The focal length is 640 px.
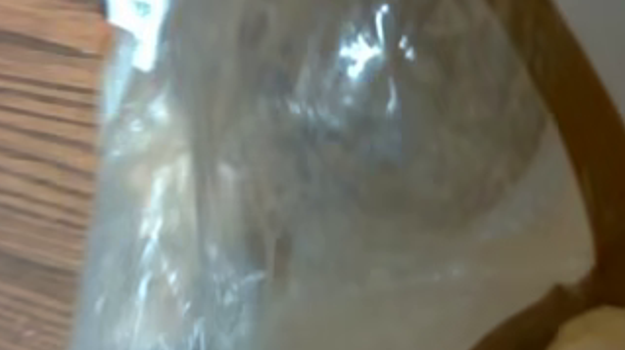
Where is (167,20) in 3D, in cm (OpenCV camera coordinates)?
(-3.1, -3.3, 13.7)

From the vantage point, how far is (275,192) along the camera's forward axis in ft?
0.43

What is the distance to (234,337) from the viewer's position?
0.456ft

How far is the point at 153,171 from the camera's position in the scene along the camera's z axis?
147 mm

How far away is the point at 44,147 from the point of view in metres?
0.16

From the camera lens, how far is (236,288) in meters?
0.14

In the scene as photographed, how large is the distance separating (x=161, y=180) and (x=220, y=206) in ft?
0.06

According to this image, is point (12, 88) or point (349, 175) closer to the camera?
point (349, 175)

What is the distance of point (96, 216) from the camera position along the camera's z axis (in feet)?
0.52

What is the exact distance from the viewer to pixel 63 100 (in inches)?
6.10

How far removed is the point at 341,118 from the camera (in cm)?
12.4

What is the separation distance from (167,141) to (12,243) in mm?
63

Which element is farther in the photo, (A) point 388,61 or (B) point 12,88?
(B) point 12,88

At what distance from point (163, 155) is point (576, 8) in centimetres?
8.9

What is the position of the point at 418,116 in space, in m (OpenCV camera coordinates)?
(0.020, -0.011, 0.121)

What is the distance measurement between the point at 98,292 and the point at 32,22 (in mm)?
69

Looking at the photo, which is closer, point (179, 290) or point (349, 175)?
point (349, 175)

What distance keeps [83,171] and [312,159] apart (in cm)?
6.6

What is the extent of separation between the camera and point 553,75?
0.12 metres

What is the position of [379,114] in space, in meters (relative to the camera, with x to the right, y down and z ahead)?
(0.013, -0.011, 0.122)

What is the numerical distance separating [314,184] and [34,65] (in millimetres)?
79
